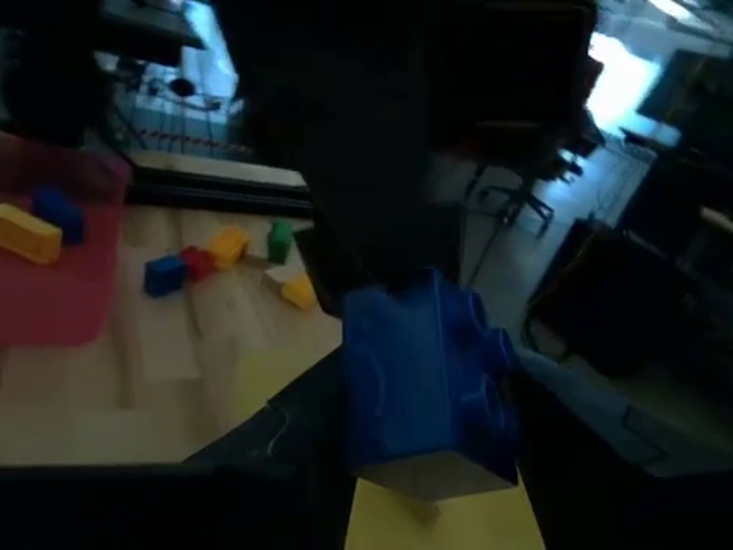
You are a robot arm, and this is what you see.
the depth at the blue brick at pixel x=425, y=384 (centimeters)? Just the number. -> 8.0
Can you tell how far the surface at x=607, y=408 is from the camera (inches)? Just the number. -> 2.8
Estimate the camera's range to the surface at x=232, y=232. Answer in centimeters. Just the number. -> 60.5
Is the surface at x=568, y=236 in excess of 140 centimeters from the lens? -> yep
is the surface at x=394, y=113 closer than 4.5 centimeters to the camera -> nope
